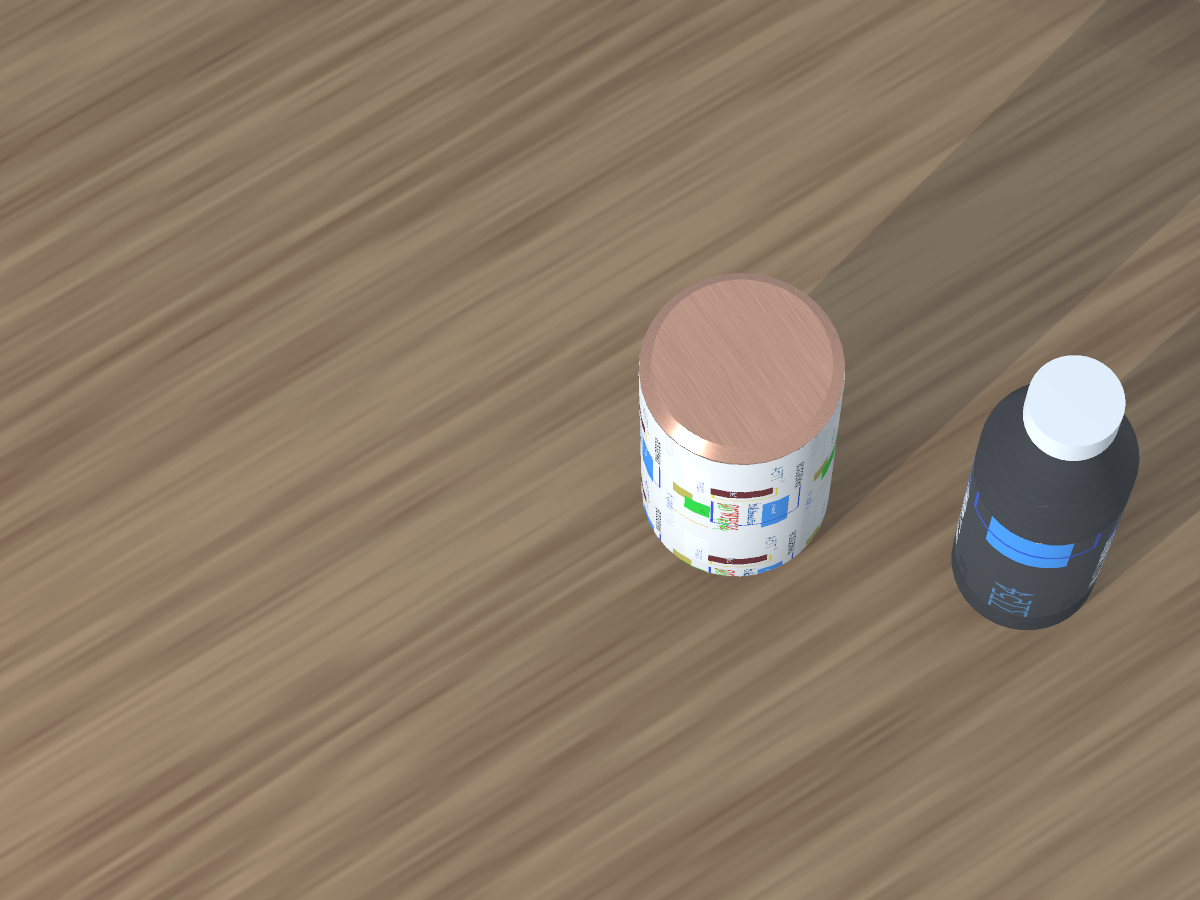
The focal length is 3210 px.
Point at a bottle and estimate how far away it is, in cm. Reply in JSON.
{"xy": [1045, 495], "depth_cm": 100.8}
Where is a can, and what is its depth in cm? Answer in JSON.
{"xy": [739, 422], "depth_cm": 101.7}
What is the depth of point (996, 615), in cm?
111.2
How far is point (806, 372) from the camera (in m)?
1.023
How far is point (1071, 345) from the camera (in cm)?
115.6
